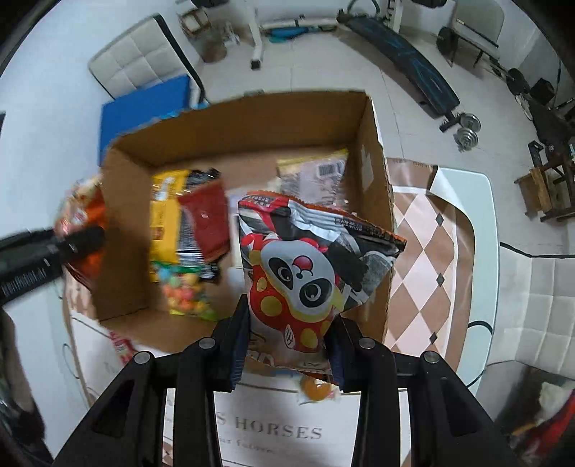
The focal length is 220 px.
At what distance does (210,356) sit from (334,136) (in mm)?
285

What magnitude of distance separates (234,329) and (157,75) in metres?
1.073

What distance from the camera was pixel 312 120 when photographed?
23.5 cm

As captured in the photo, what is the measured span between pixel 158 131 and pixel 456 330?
0.518 metres

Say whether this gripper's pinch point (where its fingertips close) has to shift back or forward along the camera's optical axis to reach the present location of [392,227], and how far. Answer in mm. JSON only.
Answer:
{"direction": "forward", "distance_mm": 39}

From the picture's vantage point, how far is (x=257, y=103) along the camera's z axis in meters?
0.203

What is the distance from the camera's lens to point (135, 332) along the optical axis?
0.214 metres

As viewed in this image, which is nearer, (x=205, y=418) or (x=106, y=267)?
(x=205, y=418)

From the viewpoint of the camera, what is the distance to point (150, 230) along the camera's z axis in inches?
13.08

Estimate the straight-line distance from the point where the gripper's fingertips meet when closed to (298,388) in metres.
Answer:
0.237

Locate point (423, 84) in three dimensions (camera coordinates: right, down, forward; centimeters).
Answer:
(86.6, -100.7, 93.2)

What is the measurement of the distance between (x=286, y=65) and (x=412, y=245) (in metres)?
1.613

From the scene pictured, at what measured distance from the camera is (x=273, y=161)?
0.304 metres

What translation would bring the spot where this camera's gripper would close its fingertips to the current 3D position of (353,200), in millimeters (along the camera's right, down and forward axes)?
(80, -89, 133)

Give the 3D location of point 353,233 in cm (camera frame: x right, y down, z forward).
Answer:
(2.3, -0.3, 7.5)

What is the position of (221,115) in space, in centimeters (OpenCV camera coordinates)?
(-7.8, -14.8, 21.9)

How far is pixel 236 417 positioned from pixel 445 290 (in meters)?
0.396

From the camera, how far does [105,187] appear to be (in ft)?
0.766

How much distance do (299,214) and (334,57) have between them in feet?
5.862

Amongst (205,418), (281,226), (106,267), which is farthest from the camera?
(106,267)

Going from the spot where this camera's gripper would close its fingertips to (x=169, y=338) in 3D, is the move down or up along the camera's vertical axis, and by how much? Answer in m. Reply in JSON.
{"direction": "down", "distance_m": 0.078}

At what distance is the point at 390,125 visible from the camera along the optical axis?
3.444ft

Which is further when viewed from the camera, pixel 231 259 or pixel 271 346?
pixel 231 259

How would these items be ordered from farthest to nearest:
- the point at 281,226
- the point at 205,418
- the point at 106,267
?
the point at 106,267, the point at 281,226, the point at 205,418

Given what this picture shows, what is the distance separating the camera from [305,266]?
0.080 m

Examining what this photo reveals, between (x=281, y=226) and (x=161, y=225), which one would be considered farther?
(x=161, y=225)

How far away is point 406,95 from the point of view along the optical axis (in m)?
1.057
